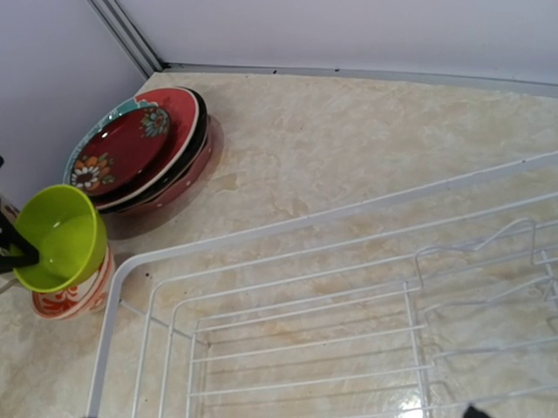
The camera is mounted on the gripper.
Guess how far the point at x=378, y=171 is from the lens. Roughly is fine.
The depth is 0.45 metres.
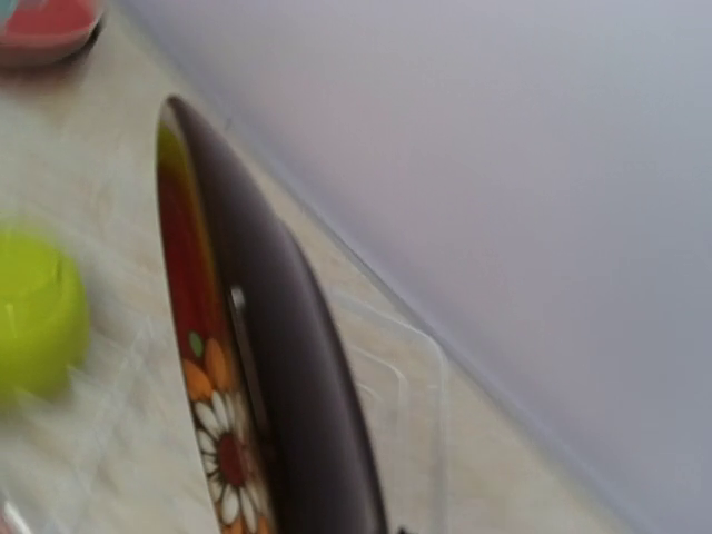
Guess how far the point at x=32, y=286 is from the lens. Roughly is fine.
The depth is 0.30 metres.
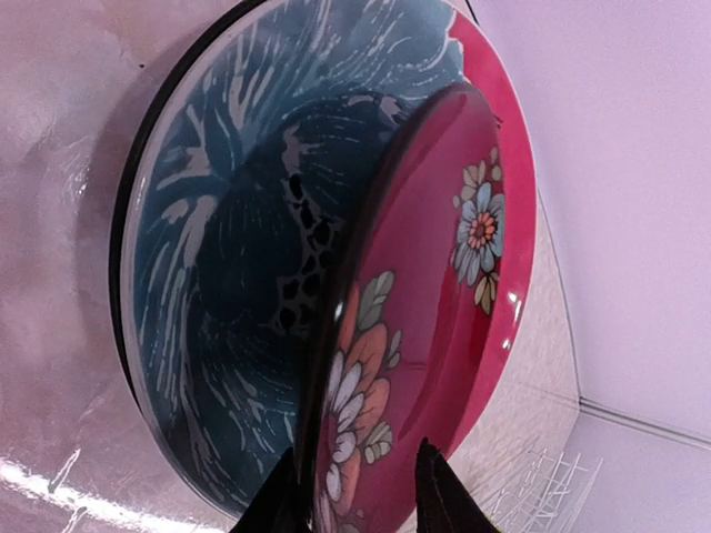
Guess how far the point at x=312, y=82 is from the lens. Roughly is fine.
The depth is 0.10 metres.
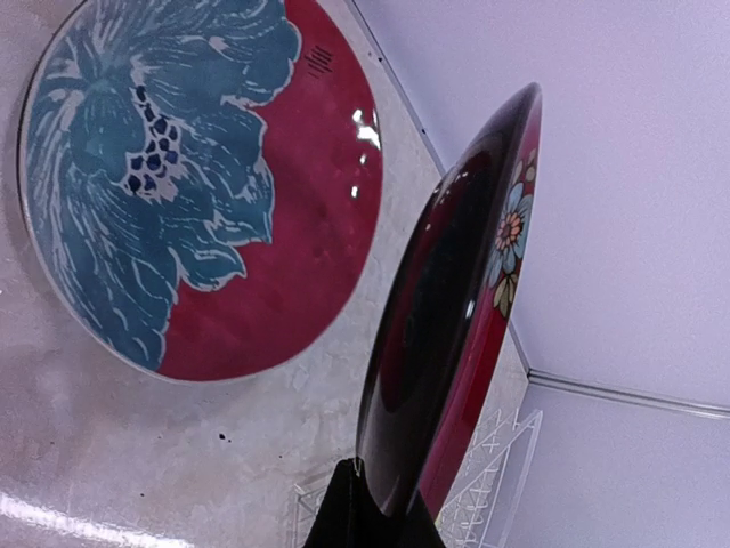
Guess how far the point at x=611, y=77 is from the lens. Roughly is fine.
The depth is 0.27 metres.
